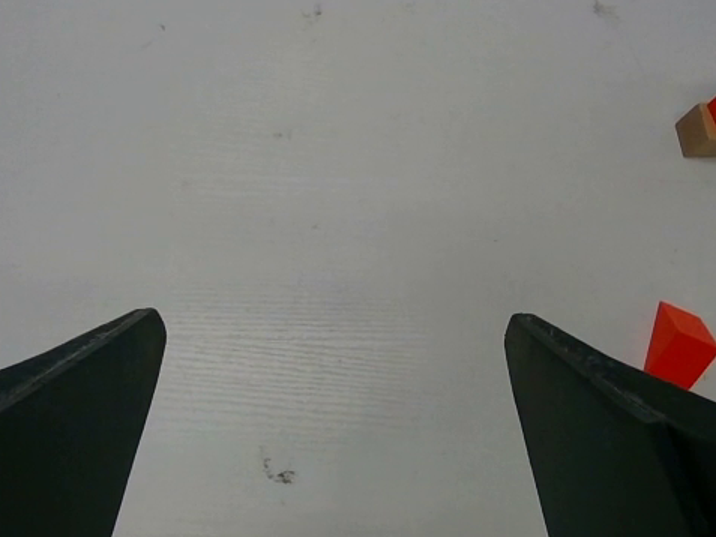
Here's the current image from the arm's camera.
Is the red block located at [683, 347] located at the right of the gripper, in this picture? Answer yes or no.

yes

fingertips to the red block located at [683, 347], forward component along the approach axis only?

0.076 m

